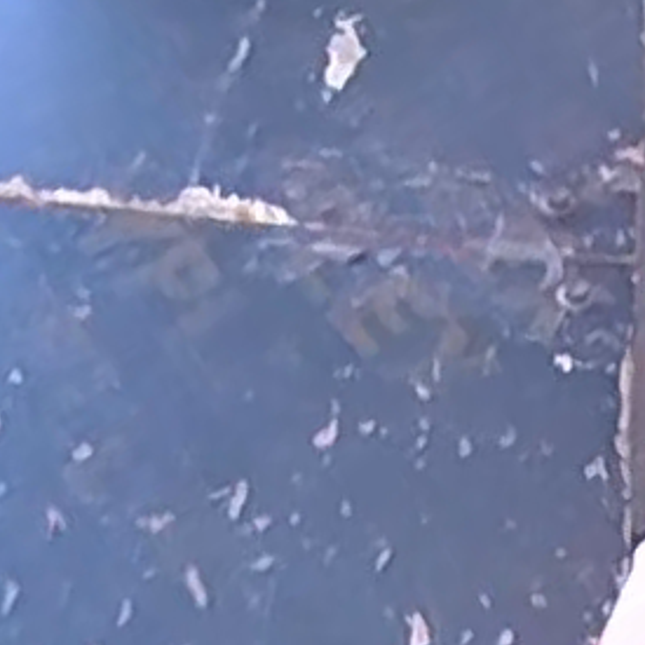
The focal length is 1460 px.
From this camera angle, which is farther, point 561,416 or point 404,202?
point 404,202

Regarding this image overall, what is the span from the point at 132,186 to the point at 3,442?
0.352 ft

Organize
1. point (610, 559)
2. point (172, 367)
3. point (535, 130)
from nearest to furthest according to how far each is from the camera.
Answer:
point (610, 559), point (172, 367), point (535, 130)

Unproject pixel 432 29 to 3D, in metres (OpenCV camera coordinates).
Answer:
(0.043, -0.115, 0.563)

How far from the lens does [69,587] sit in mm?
416

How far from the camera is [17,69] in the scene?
55.5 centimetres

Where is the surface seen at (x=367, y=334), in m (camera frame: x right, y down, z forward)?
(0.014, 0.004, 0.465)

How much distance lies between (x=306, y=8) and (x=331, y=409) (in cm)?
19.7

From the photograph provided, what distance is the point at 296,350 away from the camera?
46.2cm

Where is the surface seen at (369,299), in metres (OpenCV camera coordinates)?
(0.015, -0.008, 0.473)

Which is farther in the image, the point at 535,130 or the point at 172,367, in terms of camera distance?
the point at 535,130

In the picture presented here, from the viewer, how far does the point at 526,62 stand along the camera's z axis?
545 mm

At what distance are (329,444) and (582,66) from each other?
192 millimetres

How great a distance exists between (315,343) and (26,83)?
0.547 ft

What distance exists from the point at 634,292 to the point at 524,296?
1.41 inches

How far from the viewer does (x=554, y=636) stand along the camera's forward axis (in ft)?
1.281

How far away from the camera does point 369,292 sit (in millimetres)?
475

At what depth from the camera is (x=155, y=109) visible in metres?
0.538

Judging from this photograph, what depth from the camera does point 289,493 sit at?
429 millimetres

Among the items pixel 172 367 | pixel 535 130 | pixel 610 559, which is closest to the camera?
pixel 610 559

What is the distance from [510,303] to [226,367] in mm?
92

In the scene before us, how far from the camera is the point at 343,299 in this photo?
474 millimetres

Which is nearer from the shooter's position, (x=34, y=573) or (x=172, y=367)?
(x=34, y=573)
